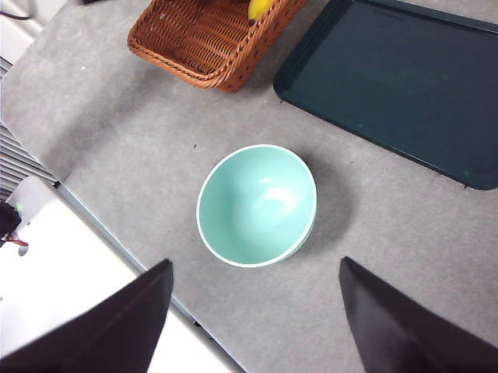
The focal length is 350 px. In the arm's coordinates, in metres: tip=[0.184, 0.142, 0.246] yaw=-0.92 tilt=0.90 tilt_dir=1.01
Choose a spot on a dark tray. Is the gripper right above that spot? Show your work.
Dark tray: pixel (398, 73)
Going straight down, the gripper lands at: (354, 322)
Gap right in the picture: about 0.075 m
Gap up in the picture: about 0.243 m
Picture right, in the arm's axes = (cos(yaw), sin(yaw)) = (cos(-0.92), sin(-0.92)) = (0.606, -0.796)
Picture up, in the arm's axes = (-sin(yaw), cos(yaw)) = (0.796, 0.606)
Move = gap right * picture right + gap up * picture up = 0.075 * (0.606, -0.796) + 0.243 * (0.796, 0.606) = (0.239, 0.088) m
Goal = tip + move = (0.184, 0.142) + (0.239, 0.088) = (0.423, 0.230) m
Length of the move = sqrt(0.239^2 + 0.088^2) = 0.255 m
Lined up (within 0.02 m)? 0.255 >= 0.02, so no
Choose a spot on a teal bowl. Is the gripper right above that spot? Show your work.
Teal bowl: pixel (257, 202)
Going straight down, the gripper lands at: (354, 322)
Gap right in the picture: about -0.087 m
Gap up in the picture: about 0.122 m
Picture right, in the arm's axes = (cos(yaw), sin(yaw)) = (cos(-0.92), sin(-0.92)) = (0.606, -0.796)
Picture up, in the arm's axes = (-sin(yaw), cos(yaw)) = (0.796, 0.606)
Move = gap right * picture right + gap up * picture up = -0.087 * (0.606, -0.796) + 0.122 * (0.796, 0.606) = (0.044, 0.143) m
Goal = tip + move = (0.184, 0.142) + (0.044, 0.143) = (0.228, 0.285) m
Length of the move = sqrt(0.044^2 + 0.143^2) = 0.150 m
Lined up (within 0.02 m)? 0.150 >= 0.02, so no
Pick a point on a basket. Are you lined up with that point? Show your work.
Basket: pixel (203, 40)
Going straight down, the gripper lands at: (354, 322)
Gap right in the picture: about -0.162 m
Gap up in the picture: about 0.371 m
Picture right, in the arm's axes = (cos(yaw), sin(yaw)) = (cos(-0.92), sin(-0.92)) = (0.606, -0.796)
Picture up, in the arm's axes = (-sin(yaw), cos(yaw)) = (0.796, 0.606)
Move = gap right * picture right + gap up * picture up = -0.162 * (0.606, -0.796) + 0.371 * (0.796, 0.606) = (0.197, 0.354) m
Goal = tip + move = (0.184, 0.142) + (0.197, 0.354) = (0.381, 0.496) m
Length of the move = sqrt(0.197^2 + 0.354^2) = 0.405 m
Lined up (within 0.02 m)? 0.405 >= 0.02, so no
